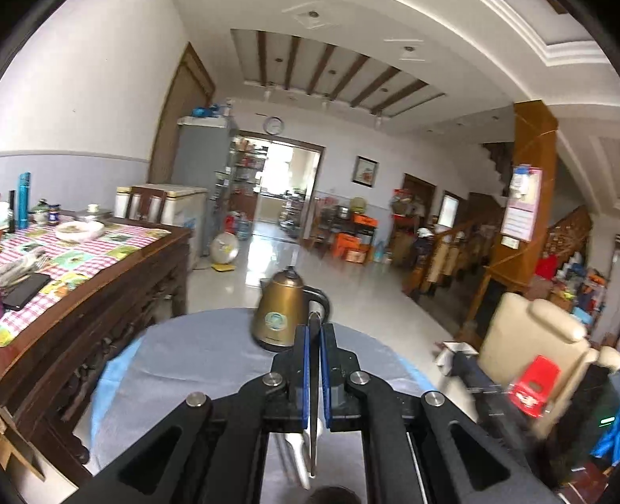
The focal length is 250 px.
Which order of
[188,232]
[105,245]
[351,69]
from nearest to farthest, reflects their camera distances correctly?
[105,245] → [188,232] → [351,69]

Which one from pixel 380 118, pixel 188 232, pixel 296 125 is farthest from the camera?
pixel 296 125

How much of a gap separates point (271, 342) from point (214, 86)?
4175 mm

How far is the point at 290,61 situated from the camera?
2.475 m

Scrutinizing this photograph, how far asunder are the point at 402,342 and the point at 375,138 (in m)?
4.132

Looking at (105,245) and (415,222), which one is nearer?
(105,245)

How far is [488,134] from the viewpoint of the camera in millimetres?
2985

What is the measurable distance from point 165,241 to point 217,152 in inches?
93.04

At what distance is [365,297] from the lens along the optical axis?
288.0 centimetres

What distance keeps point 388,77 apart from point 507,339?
3055mm

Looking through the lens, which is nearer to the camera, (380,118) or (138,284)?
(138,284)

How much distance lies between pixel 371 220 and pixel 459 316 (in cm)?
242.3

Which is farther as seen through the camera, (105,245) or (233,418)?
(105,245)

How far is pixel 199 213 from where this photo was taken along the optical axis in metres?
2.407

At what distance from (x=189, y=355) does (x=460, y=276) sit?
370.0 cm

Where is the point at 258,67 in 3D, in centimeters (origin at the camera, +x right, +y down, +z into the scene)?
(-74.5, -271.0, 274.8)

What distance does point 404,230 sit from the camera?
512.2 centimetres

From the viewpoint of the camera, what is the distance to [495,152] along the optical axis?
140.27 inches

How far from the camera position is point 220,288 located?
2243 millimetres

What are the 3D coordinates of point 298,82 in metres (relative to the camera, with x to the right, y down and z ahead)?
(-0.176, -2.682, 3.168)

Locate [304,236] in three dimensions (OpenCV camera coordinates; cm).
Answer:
(-11.6, -30.9, 493.4)

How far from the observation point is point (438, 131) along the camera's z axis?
3835 millimetres

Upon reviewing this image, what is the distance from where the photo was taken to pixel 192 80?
2.293 meters
